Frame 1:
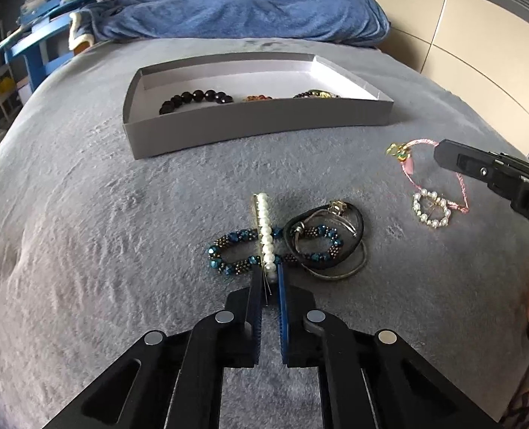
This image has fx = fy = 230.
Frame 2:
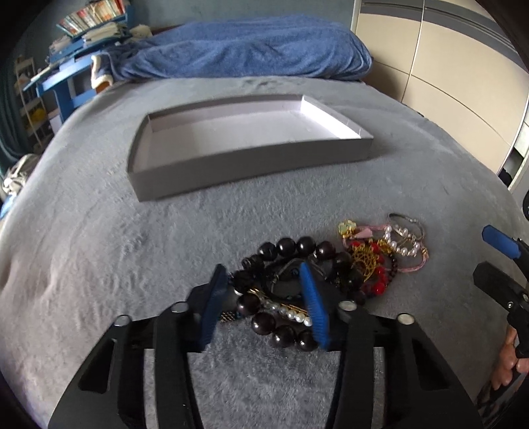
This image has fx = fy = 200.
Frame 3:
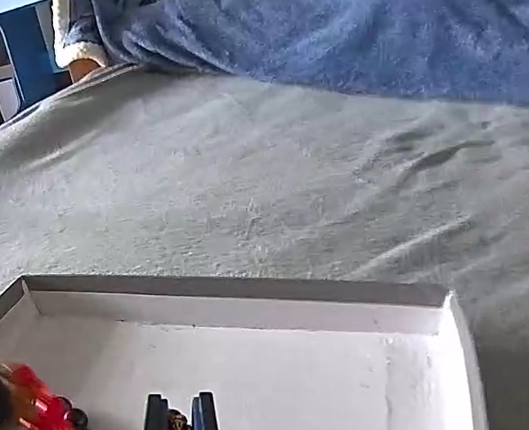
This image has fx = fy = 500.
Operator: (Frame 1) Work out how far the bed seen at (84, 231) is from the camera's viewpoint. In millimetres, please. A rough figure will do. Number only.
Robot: 124
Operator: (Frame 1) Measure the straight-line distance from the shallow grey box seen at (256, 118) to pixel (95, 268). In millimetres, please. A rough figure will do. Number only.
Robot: 166
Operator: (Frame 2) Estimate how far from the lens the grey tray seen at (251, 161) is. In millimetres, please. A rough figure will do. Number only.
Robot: 188
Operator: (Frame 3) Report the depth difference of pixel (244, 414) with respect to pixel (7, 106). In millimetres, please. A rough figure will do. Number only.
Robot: -1569
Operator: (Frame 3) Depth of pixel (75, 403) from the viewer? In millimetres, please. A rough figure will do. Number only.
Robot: 263
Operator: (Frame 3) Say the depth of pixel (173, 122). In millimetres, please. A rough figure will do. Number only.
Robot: 698
